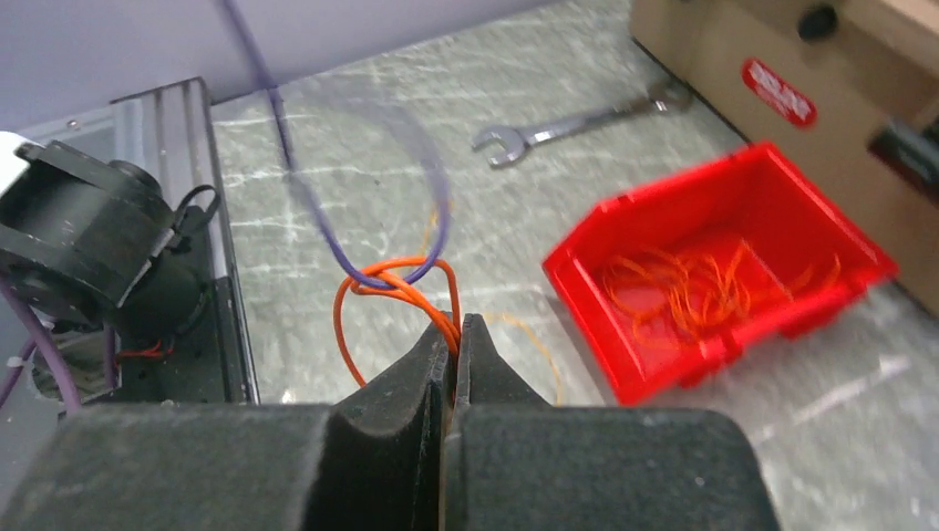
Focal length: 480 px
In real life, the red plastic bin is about 18 cm long.
